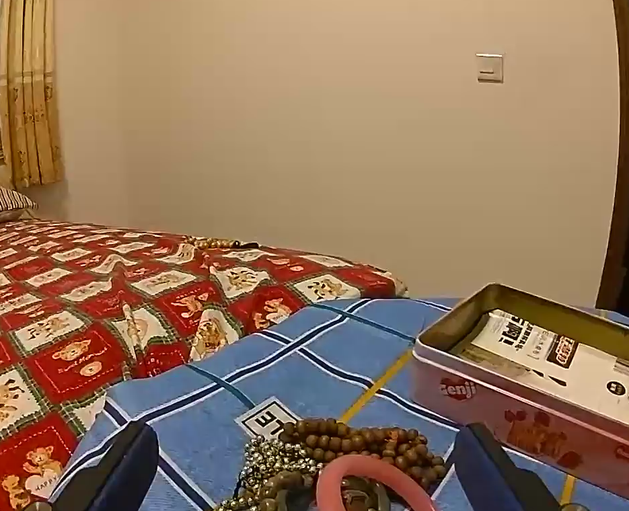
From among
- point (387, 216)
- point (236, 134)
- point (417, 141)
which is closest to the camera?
point (417, 141)

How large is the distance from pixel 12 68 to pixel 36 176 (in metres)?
0.597

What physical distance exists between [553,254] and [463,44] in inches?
29.36

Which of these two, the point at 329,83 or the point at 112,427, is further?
the point at 329,83

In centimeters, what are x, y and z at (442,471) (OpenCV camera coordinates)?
(7.4, 12.0, 20.4)

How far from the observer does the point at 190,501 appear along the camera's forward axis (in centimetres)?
17.8

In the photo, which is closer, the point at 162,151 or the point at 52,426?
the point at 52,426

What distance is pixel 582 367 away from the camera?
0.295 m

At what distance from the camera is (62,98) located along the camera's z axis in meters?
1.820

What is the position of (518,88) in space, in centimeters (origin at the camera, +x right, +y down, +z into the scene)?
(63.7, -54.9, 112.5)

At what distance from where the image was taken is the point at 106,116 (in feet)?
6.711

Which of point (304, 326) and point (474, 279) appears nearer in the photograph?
point (304, 326)

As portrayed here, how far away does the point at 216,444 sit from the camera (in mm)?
221

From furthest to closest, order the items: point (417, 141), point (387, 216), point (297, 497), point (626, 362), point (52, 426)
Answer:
point (387, 216), point (417, 141), point (626, 362), point (52, 426), point (297, 497)

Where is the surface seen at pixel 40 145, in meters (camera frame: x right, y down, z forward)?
(-1.346, -0.599, 1.687)

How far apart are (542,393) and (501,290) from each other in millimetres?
165

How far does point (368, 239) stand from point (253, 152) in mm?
613

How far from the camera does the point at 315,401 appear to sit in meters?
0.276

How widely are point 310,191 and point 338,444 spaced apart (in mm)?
1447

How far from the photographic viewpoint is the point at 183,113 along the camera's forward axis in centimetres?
184.6

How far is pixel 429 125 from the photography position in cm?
131.2

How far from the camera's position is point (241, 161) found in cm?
174.7

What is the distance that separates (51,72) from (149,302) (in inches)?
78.66
